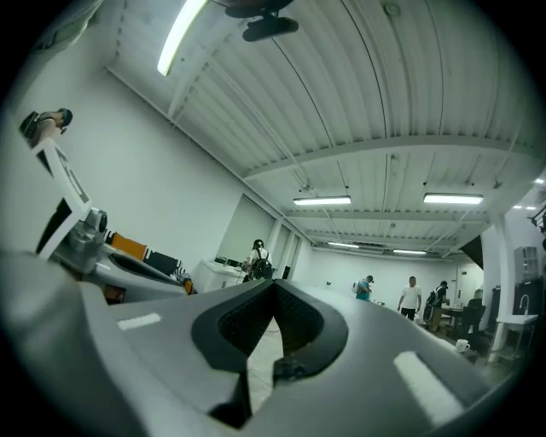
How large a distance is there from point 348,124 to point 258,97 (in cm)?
111.2

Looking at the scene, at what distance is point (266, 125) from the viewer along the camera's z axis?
156.3 centimetres

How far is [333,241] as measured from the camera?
4.410 m

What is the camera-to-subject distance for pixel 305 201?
2.484 m

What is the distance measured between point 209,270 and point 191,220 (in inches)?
36.68

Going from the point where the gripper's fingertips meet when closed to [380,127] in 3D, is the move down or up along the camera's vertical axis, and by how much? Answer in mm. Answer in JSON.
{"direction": "up", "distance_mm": 1056}

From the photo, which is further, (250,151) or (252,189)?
(252,189)

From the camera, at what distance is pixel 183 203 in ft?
6.434

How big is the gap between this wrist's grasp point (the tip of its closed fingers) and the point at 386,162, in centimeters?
215.3

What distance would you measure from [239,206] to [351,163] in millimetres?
2491

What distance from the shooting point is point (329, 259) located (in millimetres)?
4672

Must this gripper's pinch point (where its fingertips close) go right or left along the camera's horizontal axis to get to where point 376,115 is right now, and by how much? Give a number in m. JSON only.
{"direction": "right", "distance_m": 1.089}

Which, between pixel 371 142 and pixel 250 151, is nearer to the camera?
pixel 371 142

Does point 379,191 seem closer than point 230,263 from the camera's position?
Yes

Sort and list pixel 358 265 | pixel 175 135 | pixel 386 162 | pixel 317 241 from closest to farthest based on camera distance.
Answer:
1. pixel 386 162
2. pixel 175 135
3. pixel 358 265
4. pixel 317 241

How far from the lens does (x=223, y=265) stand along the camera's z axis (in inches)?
96.83

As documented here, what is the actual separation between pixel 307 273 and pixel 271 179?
4.116m

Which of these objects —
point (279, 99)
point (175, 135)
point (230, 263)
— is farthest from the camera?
point (230, 263)

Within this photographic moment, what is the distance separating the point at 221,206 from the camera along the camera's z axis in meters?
2.535

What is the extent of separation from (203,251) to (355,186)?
10.019ft

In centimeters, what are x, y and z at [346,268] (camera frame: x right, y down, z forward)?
(264.5, 193.7, 420.7)

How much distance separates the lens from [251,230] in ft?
10.996

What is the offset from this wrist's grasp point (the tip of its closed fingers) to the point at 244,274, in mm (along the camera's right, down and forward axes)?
(-632, 1147, 2364)

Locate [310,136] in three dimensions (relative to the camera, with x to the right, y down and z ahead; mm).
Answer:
(474, -1071, 1519)

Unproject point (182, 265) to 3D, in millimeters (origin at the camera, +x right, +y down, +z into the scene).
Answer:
(-1645, 870, 1914)

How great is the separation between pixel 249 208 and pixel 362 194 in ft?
8.503

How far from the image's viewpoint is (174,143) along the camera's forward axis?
5.708 feet
